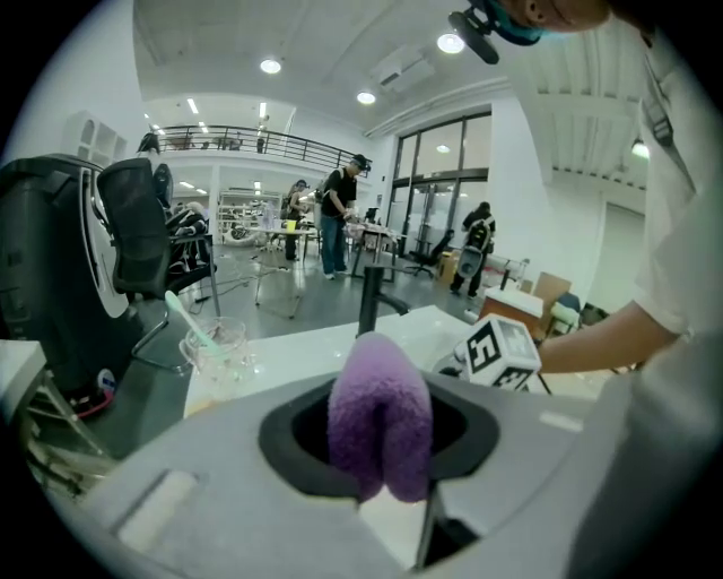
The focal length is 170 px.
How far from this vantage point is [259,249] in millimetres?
3666

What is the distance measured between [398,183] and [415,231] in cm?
172.1

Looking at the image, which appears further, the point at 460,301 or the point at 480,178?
the point at 480,178

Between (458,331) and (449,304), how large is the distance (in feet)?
6.08

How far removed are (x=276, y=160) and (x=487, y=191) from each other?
17.789 feet

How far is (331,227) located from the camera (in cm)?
215.2

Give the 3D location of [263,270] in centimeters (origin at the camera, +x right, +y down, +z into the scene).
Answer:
(-156.1, -21.9, 224.3)

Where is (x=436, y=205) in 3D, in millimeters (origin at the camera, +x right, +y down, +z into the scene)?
(1827, -2239, 4303)

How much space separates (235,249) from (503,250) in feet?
19.00

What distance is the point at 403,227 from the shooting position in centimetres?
514.8

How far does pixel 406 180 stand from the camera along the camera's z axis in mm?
4770

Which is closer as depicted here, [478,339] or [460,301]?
[478,339]

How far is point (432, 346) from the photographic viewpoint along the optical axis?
0.42 meters

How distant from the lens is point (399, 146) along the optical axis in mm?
4723

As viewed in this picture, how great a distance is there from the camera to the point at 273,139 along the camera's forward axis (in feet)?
12.06

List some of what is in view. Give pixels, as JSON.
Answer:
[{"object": "folded purple cloth", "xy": [380, 413]}]

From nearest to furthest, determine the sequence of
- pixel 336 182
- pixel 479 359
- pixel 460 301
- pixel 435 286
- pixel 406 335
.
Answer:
1. pixel 479 359
2. pixel 406 335
3. pixel 336 182
4. pixel 460 301
5. pixel 435 286

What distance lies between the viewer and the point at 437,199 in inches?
167.06
